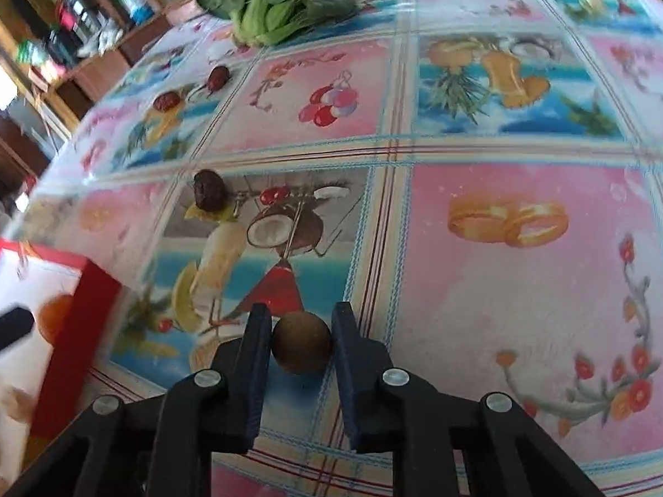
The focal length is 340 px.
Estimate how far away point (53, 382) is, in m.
0.134
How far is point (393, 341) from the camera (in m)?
0.116
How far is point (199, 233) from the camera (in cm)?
18.8
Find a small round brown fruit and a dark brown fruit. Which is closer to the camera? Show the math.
Small round brown fruit: pixel (300, 339), depth ≈ 11.1 cm
Dark brown fruit: pixel (210, 193), depth ≈ 18.3 cm
Compare the depths: 11.1 < 18.3
Closer: small round brown fruit
